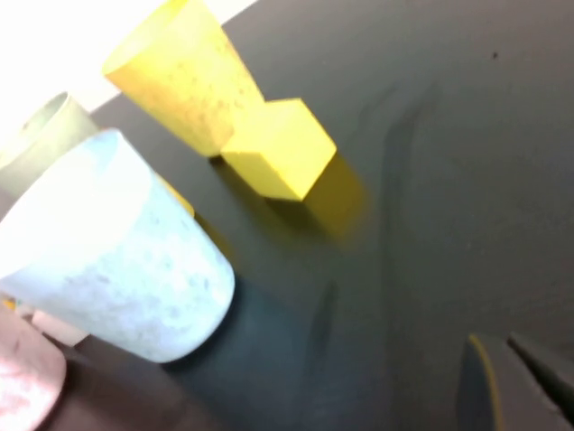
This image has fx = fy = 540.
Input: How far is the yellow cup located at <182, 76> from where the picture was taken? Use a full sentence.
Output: The yellow cup located at <182, 76> sits 31.1 cm from the camera.
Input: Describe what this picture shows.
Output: Several coloured cups and a yellow block sit on a dark, shiny surface, with part of a gripper visible at the lower right.
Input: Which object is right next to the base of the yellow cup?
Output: a yellow block
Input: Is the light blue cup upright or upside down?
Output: upright
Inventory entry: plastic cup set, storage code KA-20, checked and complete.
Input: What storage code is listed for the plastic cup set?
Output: The storage code listed is KA-20.
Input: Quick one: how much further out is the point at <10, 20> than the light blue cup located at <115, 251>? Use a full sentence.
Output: The point at <10, 20> sits deeper in the scene than the light blue cup located at <115, 251>, by 41.7 cm.
